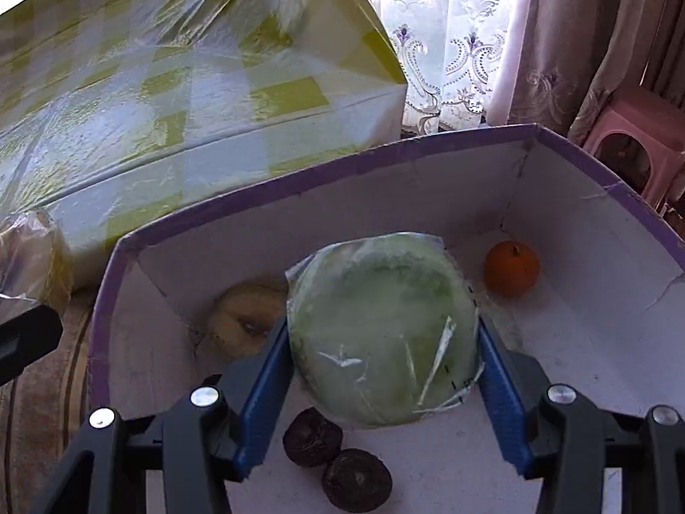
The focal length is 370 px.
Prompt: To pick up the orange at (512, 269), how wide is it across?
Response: I'd estimate 46 mm.

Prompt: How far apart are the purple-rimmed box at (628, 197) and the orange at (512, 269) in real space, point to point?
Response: Best guess: 104 mm.

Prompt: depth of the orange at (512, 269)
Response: About 272 mm from the camera.

